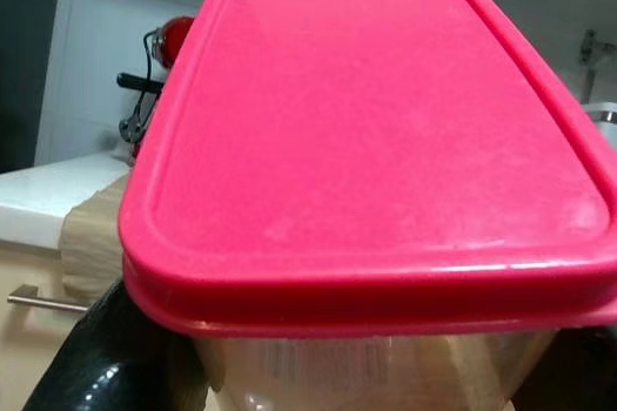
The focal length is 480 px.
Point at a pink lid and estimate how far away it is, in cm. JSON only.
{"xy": [387, 133], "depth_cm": 6.2}
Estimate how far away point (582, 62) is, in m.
1.029
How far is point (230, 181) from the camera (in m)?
0.057
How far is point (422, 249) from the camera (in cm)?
5.1
